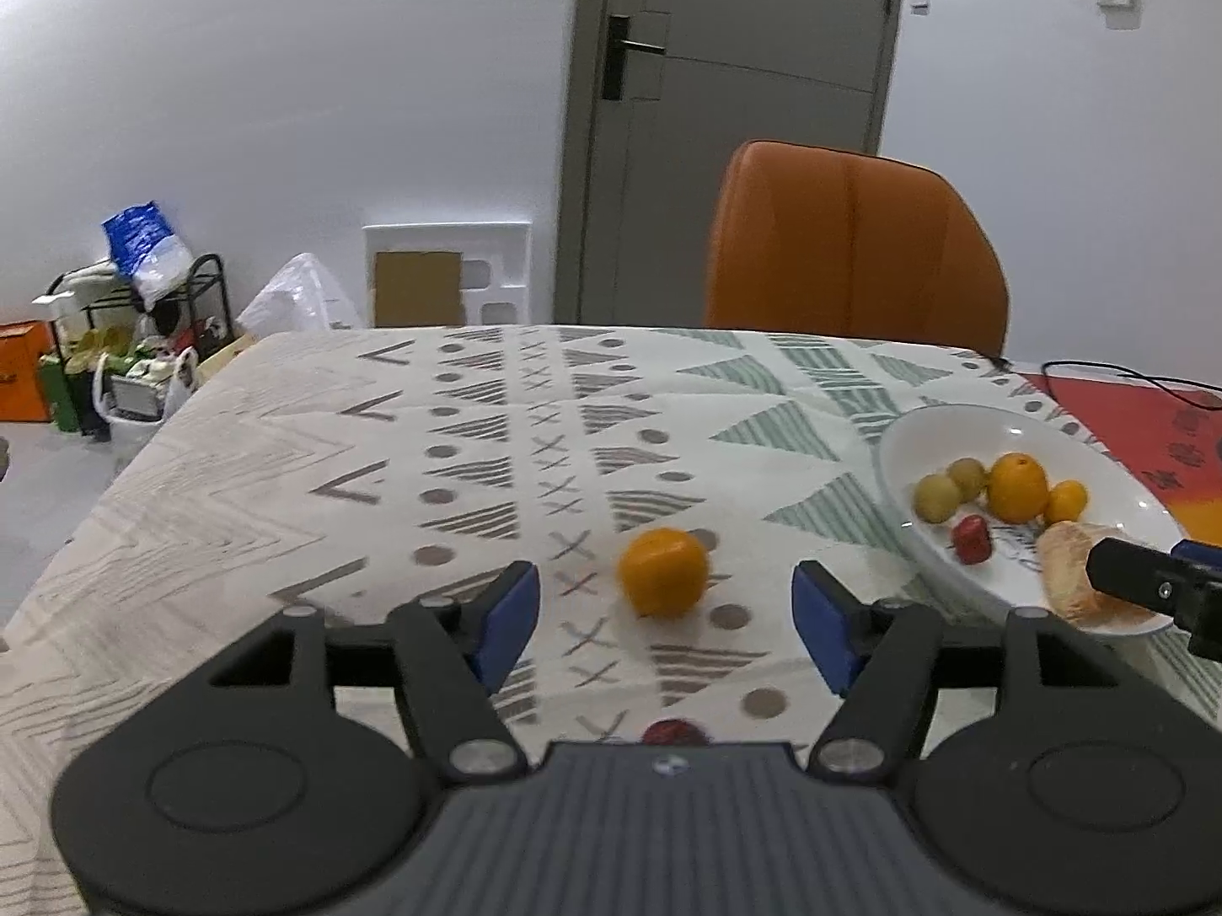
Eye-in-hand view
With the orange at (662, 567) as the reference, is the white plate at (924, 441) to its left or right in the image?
right
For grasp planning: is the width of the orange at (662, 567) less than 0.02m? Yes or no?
no
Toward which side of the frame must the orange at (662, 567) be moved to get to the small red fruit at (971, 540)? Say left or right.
right
